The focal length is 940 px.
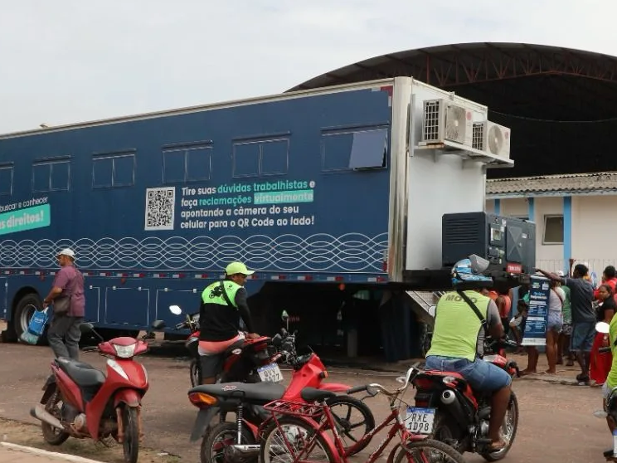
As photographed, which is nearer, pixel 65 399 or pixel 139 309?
pixel 65 399

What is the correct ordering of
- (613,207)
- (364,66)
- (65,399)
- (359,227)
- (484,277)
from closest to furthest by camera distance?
(484,277) → (65,399) → (359,227) → (613,207) → (364,66)

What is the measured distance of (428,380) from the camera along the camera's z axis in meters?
6.21

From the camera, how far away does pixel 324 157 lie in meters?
13.4

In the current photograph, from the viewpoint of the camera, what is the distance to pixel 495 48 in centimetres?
2900

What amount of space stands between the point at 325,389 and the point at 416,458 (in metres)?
1.13

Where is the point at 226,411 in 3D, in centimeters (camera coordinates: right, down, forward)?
(-59, 131, 684)

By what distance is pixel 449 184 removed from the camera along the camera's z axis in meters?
13.4

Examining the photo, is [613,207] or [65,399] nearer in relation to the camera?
[65,399]

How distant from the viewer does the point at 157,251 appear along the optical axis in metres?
15.5

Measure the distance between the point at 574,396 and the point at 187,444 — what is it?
512 centimetres

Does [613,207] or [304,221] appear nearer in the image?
[304,221]

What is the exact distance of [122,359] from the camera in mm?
7556

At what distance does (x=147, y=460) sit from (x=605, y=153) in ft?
97.7

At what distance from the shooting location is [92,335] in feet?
56.3

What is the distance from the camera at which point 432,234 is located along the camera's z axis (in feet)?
42.8

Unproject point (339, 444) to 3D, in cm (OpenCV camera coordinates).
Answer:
(20, 139, 610)

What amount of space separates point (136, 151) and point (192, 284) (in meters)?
2.61

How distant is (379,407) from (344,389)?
3.01 m

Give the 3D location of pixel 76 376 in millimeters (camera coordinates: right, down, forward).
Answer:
(-1907, 1196, 7869)

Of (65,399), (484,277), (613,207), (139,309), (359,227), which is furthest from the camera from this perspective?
(613,207)

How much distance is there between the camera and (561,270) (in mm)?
26392

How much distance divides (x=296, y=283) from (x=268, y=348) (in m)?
5.70
